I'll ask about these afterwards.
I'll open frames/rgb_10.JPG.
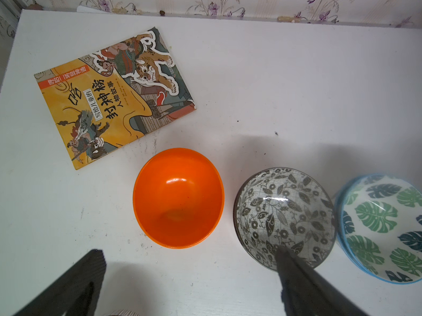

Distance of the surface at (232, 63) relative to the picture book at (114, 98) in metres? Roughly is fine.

Around 0.23 m, point to point.

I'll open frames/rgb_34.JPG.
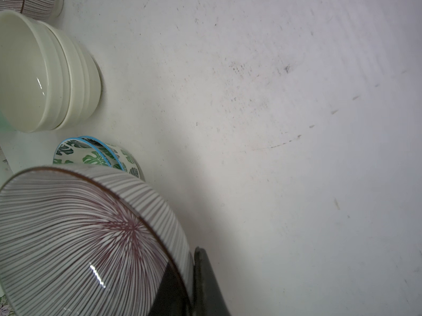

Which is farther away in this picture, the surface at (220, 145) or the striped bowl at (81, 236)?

The more distant is the surface at (220, 145).

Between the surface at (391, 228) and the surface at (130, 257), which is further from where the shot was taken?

The surface at (391, 228) is more distant.

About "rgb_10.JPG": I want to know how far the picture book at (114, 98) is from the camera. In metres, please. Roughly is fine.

It's roughly 0.30 m from the lens.

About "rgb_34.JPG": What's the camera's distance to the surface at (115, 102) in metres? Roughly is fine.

Depth: 0.24 m.

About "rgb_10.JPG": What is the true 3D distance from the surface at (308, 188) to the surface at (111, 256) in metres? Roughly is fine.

0.30 m

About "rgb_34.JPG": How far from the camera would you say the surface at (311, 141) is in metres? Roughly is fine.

0.17 m, roughly.

